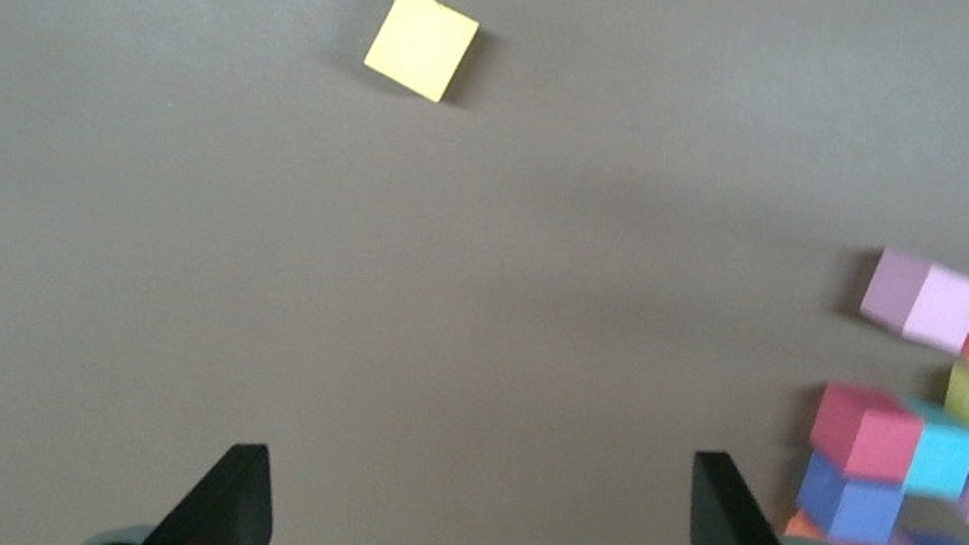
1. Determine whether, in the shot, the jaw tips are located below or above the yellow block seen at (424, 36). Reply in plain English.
In the shot, the jaw tips are below the yellow block seen at (424, 36).
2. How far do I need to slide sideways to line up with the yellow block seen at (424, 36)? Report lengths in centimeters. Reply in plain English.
The arm's lateral step to align the jaws with the yellow block seen at (424, 36) is 6 centimeters left.
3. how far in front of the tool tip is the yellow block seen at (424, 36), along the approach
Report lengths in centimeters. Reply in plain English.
Counting only the direction the gripper points, the yellow block seen at (424, 36) is ahead of the jaw tips by 36 centimeters.
